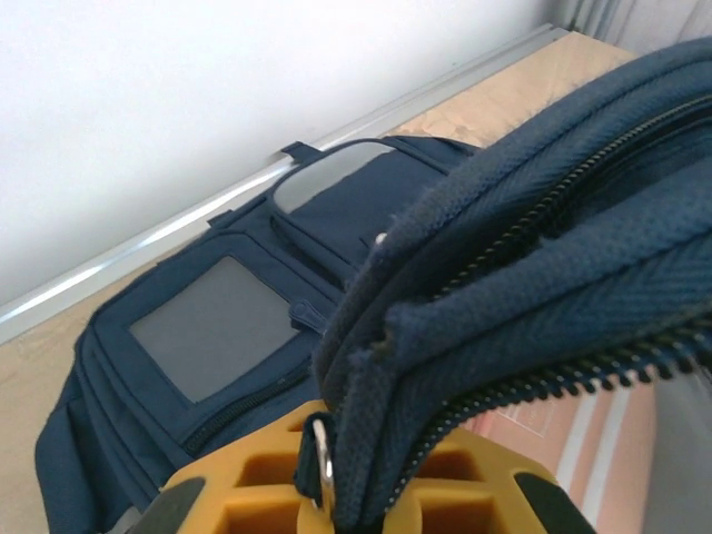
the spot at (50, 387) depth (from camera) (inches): 12
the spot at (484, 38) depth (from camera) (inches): 25
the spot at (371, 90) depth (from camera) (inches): 22
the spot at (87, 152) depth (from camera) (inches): 15
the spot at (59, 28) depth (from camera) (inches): 12
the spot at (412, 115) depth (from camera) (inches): 19
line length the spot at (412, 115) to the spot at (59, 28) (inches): 13
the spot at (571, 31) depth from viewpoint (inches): 25
